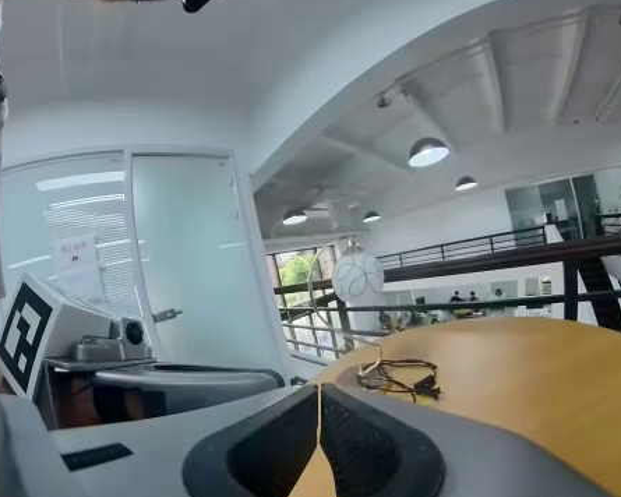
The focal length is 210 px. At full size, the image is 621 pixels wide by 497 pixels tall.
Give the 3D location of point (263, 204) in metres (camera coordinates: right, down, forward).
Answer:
(-1.035, -0.974, 4.607)

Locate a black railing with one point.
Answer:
[572, 288]

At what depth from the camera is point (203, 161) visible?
69.36 inches

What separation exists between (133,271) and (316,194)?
172.87 inches

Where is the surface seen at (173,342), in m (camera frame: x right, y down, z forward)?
(-1.017, 0.660, 1.301)

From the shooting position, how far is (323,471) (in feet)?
0.802

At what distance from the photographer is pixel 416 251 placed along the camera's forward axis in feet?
19.814

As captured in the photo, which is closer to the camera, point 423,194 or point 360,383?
point 360,383

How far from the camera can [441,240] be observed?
5.592 m

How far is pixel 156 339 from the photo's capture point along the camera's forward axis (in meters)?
1.215

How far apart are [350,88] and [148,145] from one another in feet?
5.191

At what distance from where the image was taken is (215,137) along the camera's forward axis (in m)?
1.872

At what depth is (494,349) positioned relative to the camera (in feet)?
1.461

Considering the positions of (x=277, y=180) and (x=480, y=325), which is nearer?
(x=480, y=325)

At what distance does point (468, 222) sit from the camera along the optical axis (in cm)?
505.8

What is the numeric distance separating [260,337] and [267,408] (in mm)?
1865

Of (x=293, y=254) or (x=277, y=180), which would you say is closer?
(x=277, y=180)

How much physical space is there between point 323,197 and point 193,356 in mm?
4519
